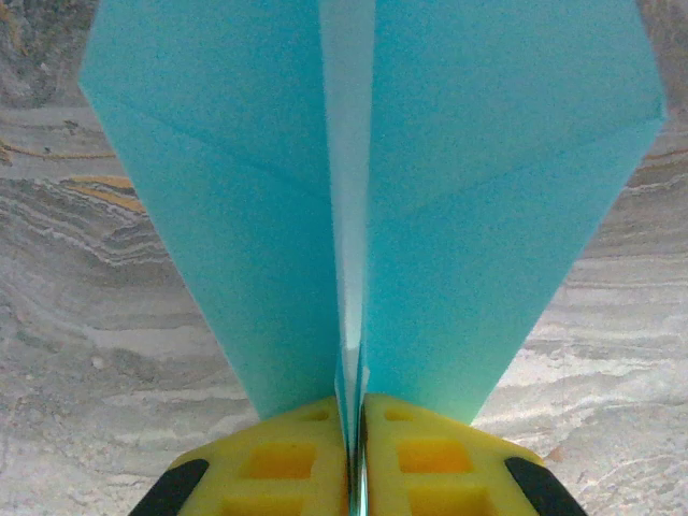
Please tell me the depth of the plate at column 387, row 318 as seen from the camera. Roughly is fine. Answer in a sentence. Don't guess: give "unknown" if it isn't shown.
unknown
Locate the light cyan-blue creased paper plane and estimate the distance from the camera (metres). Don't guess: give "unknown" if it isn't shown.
column 227, row 183, 0.07 m
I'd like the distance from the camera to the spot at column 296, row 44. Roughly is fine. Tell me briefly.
Around 0.07 m.
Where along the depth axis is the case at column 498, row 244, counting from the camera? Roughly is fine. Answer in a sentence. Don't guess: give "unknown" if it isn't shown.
unknown
